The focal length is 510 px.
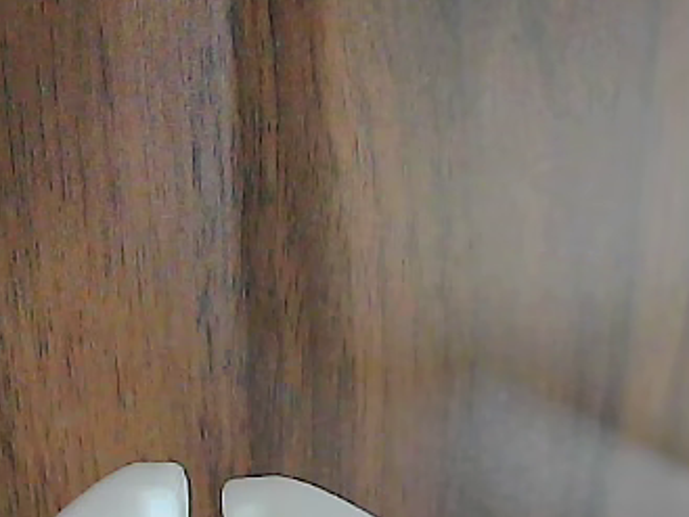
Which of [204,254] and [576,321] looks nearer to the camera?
[204,254]

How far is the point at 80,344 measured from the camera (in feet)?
0.467

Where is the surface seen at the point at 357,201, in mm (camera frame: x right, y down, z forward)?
(4, -18, 160)

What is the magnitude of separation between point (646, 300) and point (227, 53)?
190mm

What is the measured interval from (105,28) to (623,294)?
0.205 m

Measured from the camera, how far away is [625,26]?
178 millimetres

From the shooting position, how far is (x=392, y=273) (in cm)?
17.2

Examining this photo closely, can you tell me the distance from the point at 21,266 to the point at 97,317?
0.023m

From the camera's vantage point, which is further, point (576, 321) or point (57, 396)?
point (576, 321)

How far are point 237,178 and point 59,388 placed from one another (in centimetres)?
7.5

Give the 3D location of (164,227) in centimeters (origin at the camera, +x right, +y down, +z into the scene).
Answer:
(-5.0, -0.9, 14.1)

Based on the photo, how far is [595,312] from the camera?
208 mm

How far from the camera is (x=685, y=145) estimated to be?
0.202 m

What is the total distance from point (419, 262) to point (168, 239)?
8.1 centimetres

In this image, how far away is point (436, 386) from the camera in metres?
0.192

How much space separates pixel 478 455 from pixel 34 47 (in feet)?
0.655

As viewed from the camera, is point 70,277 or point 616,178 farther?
point 616,178

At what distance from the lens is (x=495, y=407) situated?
20.3 centimetres

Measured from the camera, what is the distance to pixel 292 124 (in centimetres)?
14.6

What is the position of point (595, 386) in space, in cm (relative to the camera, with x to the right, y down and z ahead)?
(10.3, 5.2, 21.9)

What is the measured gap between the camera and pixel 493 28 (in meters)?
0.160
